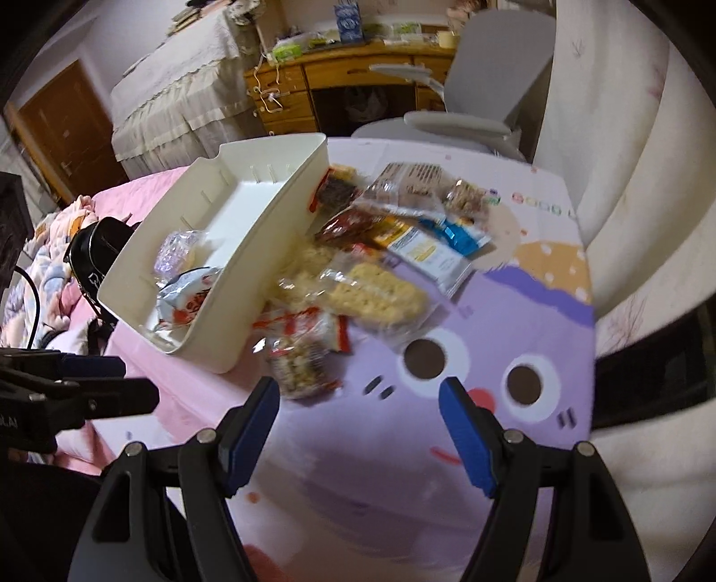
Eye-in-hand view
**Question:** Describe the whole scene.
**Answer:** A table with a purple cartoon-face cover holds a pile of small wrapped packets beside a tilted white plastic bin with a couple of packets inside. Dark gripper jaws with blue pads reach in from the bottom. Behind the table are a wooden desk, a grey chair, pale curtains and a brown door.

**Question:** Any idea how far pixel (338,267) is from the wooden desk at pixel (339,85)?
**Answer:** 115.7 cm

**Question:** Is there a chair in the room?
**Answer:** Yes, there is a grey chair with armrests near the wooden desk.

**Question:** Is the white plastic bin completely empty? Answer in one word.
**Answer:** No

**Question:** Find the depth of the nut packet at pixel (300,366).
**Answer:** It's roughly 22.2 cm from the lens.

